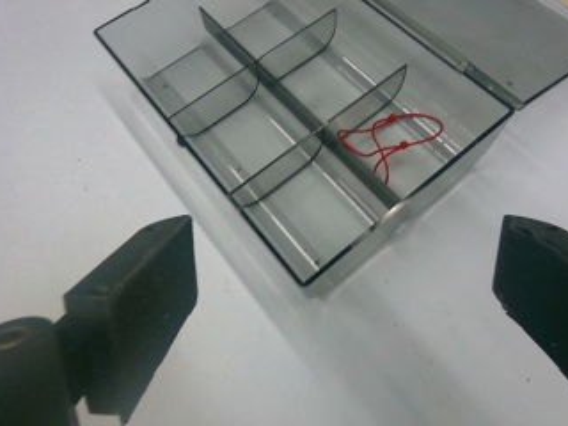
**What depth would a depth sensor at the camera report for the spot at (270, 299) (centimetres)?**
18.9 centimetres

**For the spot at (423, 36) and the spot at (201, 77), which is farther from the camera?**
the spot at (201, 77)

**From where this photo was taken, how far away is the spot at (210, 229) (centimetres)?**
20.8 centimetres

**Could you estimate how far the spot at (567, 210) is from the camera (centimetres)?**
18.5 centimetres

